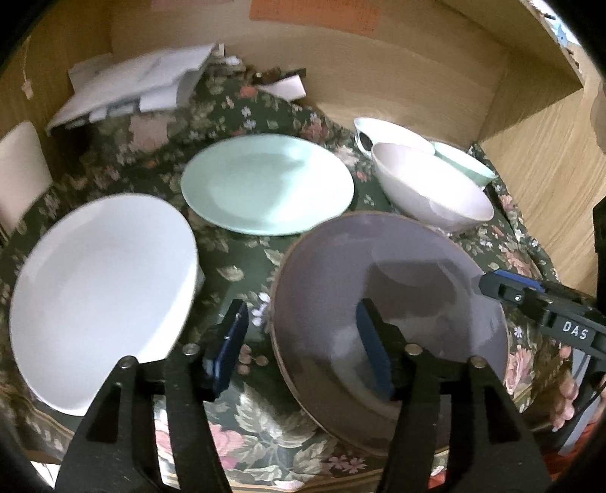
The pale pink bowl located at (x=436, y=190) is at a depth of 273 mm.
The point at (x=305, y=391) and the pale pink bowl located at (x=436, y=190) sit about 289 mm from each other.
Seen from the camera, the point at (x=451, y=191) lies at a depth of 260 mm.
